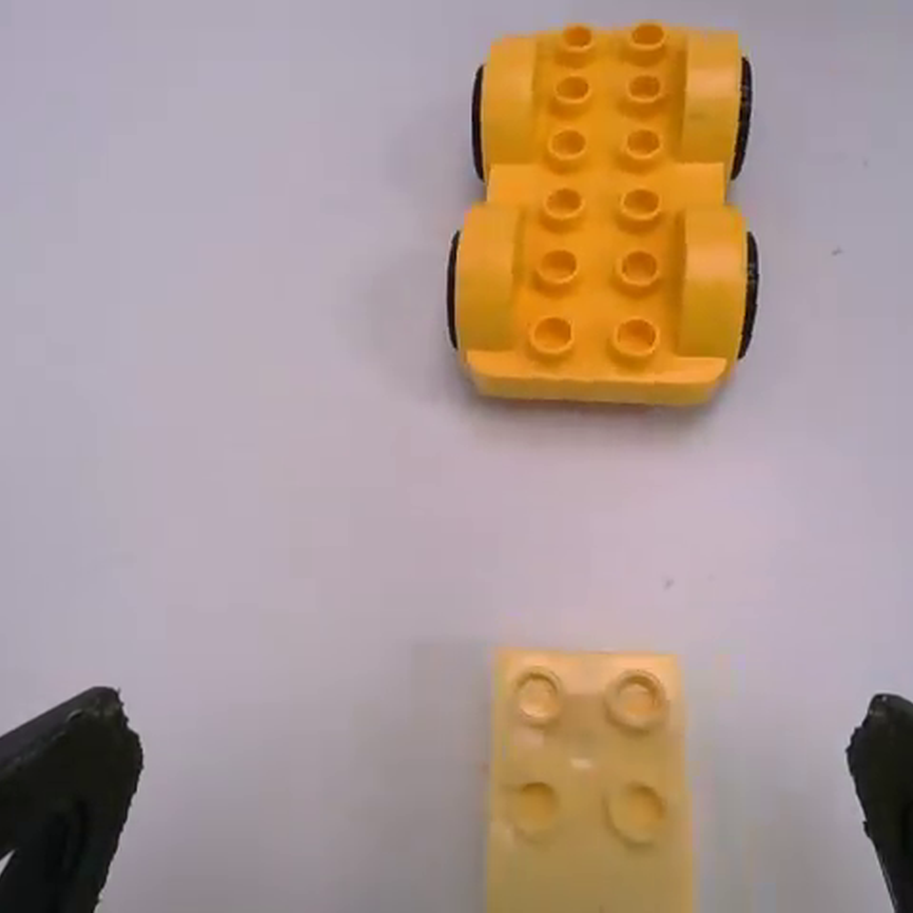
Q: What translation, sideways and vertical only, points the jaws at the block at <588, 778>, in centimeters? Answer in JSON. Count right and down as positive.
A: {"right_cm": 1.6, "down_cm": 2.5}
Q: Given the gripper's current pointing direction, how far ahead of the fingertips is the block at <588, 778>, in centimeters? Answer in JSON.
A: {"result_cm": 1.4}
